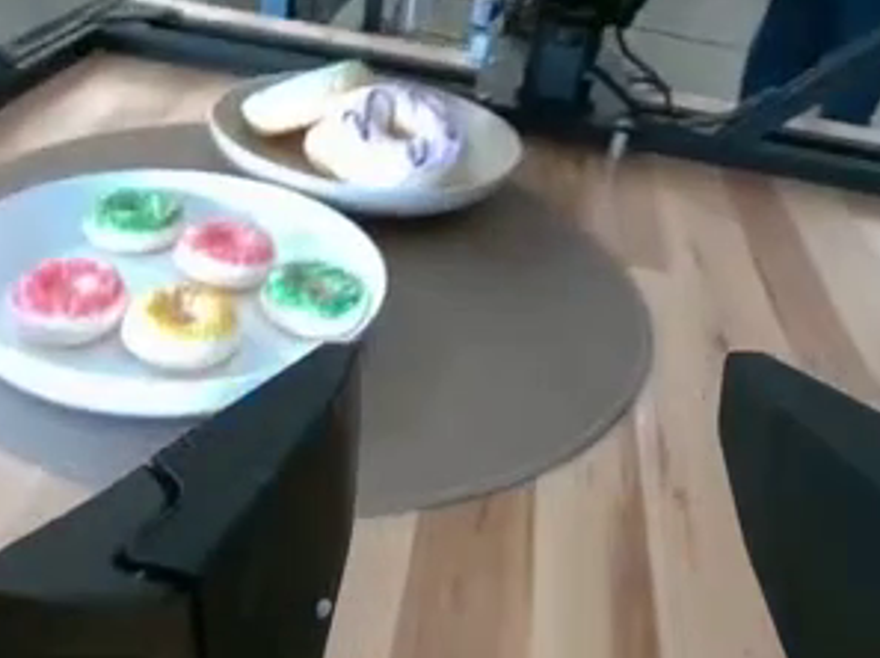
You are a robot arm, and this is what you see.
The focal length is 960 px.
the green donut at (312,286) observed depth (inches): 18.4
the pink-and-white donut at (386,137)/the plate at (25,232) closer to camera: plate
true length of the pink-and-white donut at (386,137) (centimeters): 9.7
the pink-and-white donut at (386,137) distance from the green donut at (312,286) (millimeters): 135
